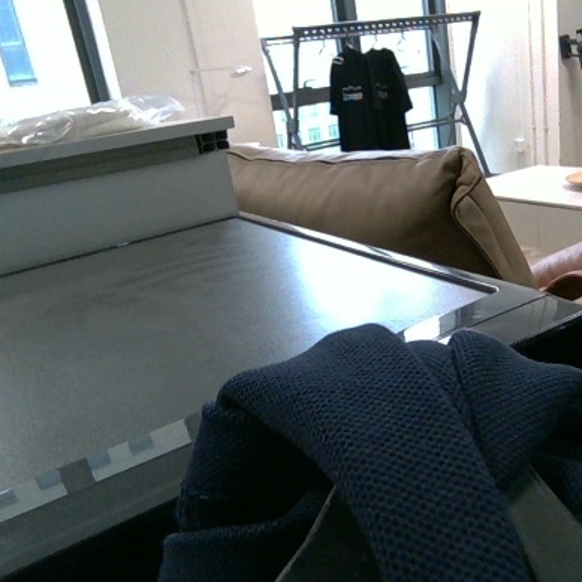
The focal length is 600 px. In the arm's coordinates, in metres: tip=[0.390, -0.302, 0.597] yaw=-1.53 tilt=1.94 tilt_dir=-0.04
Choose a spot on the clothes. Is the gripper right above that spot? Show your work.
Clothes: pixel (437, 440)
Spot straight below the gripper: (420, 408)
Error right in the image: about 0.000 m
Error up in the image: about -0.030 m
Image right, in the arm's axes = (cos(yaw), sin(yaw)) = (cos(-1.53), sin(-1.53)) = (0.041, -0.999)
Image up, in the arm's axes = (-sin(yaw), cos(yaw)) = (0.999, 0.041)
Move = error right * image right + error up * image up = 0.000 * (0.041, -0.999) + (-0.030) * (0.999, 0.041) = (-0.030, -0.001) m
Target = tip + move = (0.390, -0.302) + (-0.030, -0.001) = (0.360, -0.303) m
Length of the move = sqrt((-0.030)^2 + (-0.001)^2) = 0.030 m
Lined up (within 0.02 m)? 0.030 >= 0.02, so no
